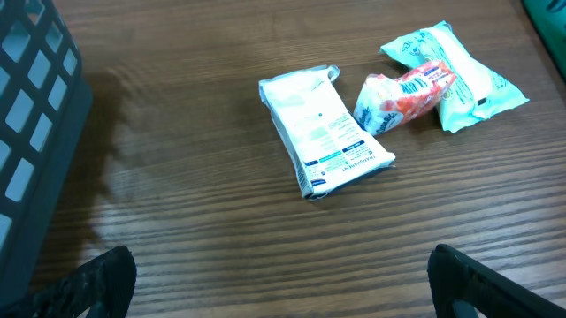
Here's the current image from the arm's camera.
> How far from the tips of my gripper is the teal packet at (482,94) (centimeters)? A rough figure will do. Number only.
24
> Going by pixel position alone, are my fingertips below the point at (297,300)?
no
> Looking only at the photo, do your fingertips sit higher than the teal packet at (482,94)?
no
